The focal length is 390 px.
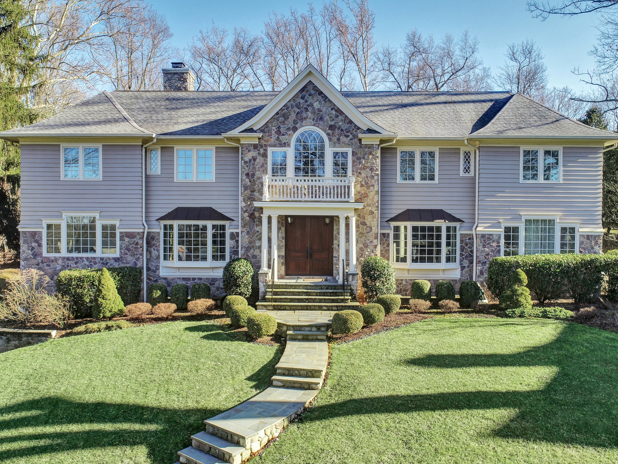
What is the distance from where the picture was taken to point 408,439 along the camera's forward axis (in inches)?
218

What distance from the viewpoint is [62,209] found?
14.3 metres

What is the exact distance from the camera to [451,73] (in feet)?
99.1

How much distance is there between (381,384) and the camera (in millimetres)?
7074

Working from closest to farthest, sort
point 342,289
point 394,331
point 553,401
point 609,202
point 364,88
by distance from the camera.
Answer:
point 553,401, point 394,331, point 342,289, point 609,202, point 364,88

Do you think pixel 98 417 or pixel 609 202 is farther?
pixel 609 202

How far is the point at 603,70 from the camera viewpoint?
14.1m

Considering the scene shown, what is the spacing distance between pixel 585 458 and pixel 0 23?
2499cm

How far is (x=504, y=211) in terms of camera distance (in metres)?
14.5

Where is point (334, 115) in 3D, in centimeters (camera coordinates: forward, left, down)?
(1403, -92, -421)

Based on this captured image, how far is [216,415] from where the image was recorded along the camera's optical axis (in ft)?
21.5

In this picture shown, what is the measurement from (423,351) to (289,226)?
717cm

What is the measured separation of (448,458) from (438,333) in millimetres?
4767

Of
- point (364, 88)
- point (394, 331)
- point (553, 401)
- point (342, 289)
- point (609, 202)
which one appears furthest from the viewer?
point (364, 88)

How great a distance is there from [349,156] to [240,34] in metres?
24.6

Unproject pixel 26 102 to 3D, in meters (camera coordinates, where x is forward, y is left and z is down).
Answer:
(20.09, 14.51, -6.66)

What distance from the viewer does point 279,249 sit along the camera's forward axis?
14.2 meters

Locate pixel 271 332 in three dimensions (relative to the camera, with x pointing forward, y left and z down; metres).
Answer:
(9.90, 0.96, 2.57)

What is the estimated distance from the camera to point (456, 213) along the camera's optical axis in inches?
582

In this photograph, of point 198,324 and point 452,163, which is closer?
point 198,324

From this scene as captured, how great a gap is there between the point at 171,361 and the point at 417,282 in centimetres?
818

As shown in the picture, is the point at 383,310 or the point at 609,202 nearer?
the point at 383,310

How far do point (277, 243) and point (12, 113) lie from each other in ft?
46.7
